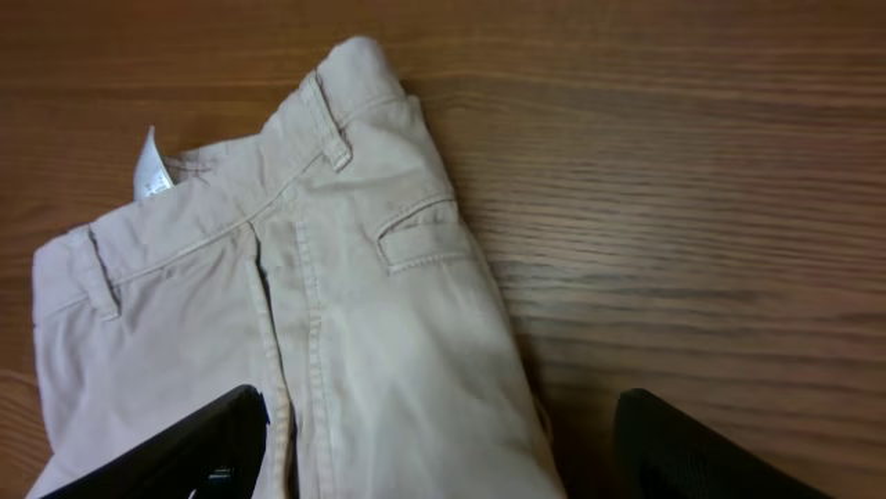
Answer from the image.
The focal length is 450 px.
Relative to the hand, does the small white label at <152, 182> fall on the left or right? left
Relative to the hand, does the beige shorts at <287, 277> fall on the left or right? left
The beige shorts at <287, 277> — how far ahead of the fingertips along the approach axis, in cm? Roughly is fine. 12 cm
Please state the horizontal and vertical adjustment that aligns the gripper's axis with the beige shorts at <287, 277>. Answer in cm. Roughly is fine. 8 cm left, 3 cm down
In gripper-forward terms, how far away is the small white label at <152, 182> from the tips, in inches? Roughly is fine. 7 in
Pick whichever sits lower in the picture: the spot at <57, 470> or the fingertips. the spot at <57, 470>
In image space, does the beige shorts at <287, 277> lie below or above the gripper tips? above
